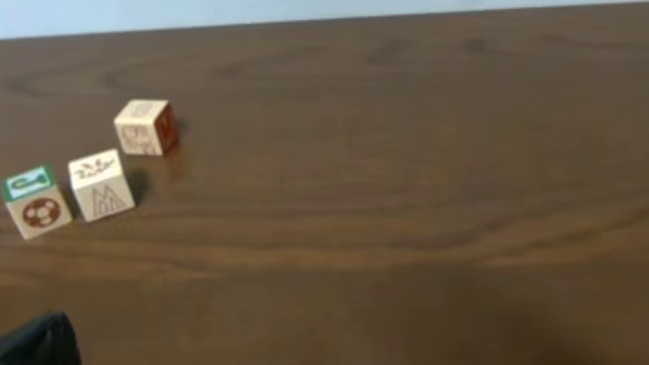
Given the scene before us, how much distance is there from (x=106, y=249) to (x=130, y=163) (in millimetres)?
86

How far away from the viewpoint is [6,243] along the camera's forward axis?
1.229ft

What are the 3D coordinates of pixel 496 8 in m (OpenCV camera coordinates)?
(0.172, -0.175, 0.574)

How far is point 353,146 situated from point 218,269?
13.3cm

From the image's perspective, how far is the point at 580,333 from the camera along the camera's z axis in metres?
0.277

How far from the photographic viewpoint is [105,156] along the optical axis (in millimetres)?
384

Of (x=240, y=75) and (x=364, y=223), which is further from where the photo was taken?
(x=240, y=75)

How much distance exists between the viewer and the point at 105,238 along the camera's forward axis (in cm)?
36.8

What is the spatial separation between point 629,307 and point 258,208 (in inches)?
8.44

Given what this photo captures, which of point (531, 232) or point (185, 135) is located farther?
point (185, 135)

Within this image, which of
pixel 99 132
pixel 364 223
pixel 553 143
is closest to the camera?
pixel 364 223

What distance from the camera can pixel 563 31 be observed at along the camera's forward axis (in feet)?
1.711

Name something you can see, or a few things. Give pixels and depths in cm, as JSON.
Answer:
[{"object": "pale cube", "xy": [103, 183], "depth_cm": 36.8}]

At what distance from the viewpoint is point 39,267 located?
0.354 metres

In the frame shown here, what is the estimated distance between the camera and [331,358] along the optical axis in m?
0.284

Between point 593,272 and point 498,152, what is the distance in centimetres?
11.4

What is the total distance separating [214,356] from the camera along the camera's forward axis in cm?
29.2

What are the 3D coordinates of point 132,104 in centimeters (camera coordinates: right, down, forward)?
(-13.6, -5.6, 43.0)
